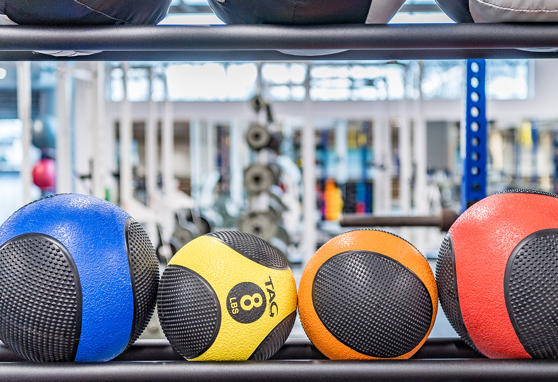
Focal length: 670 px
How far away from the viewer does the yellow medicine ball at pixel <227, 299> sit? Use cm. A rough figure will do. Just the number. 113
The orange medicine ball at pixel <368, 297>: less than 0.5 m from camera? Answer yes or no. No.
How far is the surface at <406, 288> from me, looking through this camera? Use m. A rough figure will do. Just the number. 1.15
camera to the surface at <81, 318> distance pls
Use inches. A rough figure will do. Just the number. 44
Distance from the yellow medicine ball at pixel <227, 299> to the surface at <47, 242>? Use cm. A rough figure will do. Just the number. 31
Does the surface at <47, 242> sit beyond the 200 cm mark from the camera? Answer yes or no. No.
